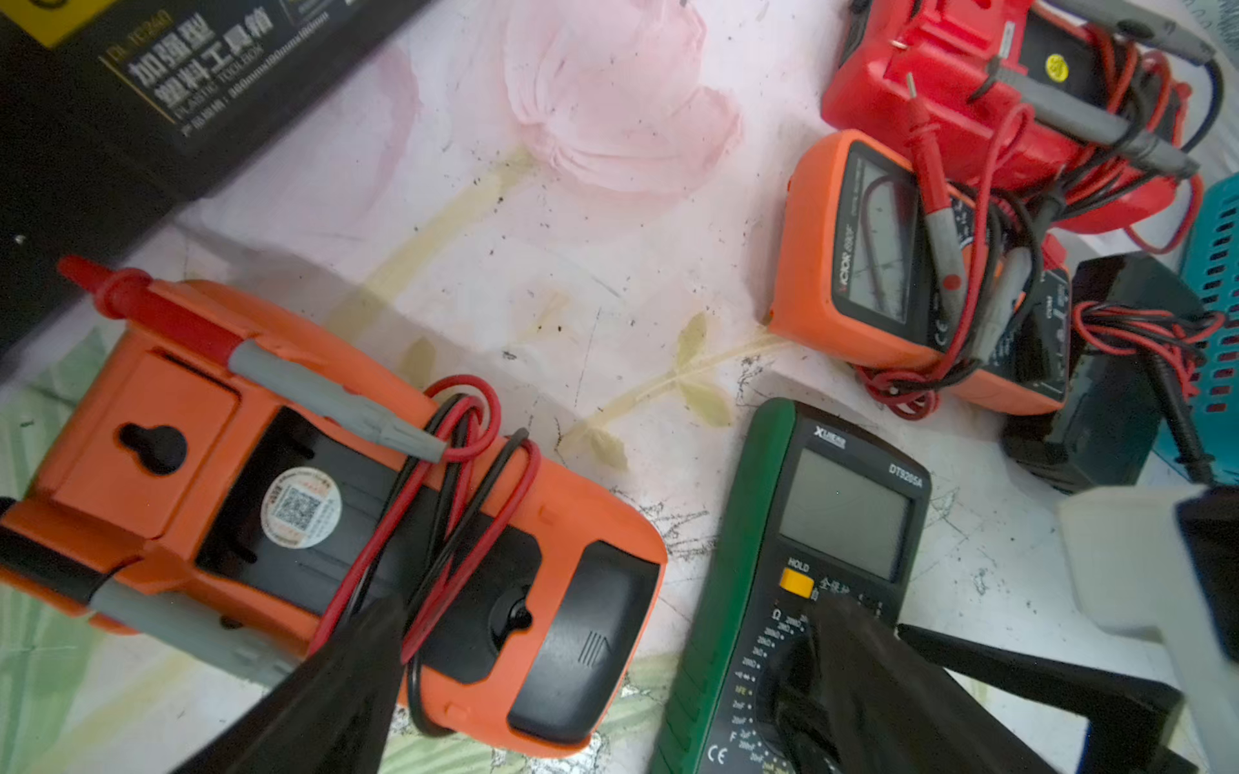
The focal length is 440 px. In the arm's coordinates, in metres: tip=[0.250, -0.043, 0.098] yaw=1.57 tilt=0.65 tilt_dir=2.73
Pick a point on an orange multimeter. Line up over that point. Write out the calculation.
Orange multimeter: pixel (321, 510)
Spot straight below the gripper: (578, 572)
Error right in the image ≈ -0.070 m
Error up in the image ≈ 0.019 m
Image right, in the arm's axes = (cos(yaw), sin(yaw)) = (cos(1.57), sin(1.57)) = (0.001, 1.000)
Image up, in the arm's axes = (-sin(yaw), cos(yaw)) = (-1.000, 0.001)
Move = error right · image right + error up · image up = -0.070 · (0.001, 1.000) + 0.019 · (-1.000, 0.001) = (-0.019, -0.070) m
Goal = tip + move = (0.250, -0.043) + (-0.019, -0.070) = (0.231, -0.113) m
Distance to move = √((-0.019)² + (-0.070)²) = 0.073 m
Lined up to begin with (within 0.02 m)? 0.073 ≥ 0.02, so no
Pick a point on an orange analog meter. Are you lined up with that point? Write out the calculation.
Orange analog meter: pixel (865, 255)
Spot straight below the gripper: (578, 572)
Error right in the image ≈ 0.115 m
Error up in the image ≈ 0.102 m
Image right, in the arm's axes = (cos(yaw), sin(yaw)) = (cos(1.57), sin(1.57)) = (0.001, 1.000)
Image up, in the arm's axes = (-sin(yaw), cos(yaw)) = (-1.000, 0.001)
Move = error right · image right + error up · image up = 0.115 · (0.001, 1.000) + 0.102 · (-1.000, 0.001) = (-0.102, 0.115) m
Goal = tip + move = (0.250, -0.043) + (-0.102, 0.115) = (0.148, 0.072) m
Distance to move = √((-0.102)² + 0.115²) = 0.154 m
Lined up (within 0.02 m)? 0.154 ≥ 0.02, so no
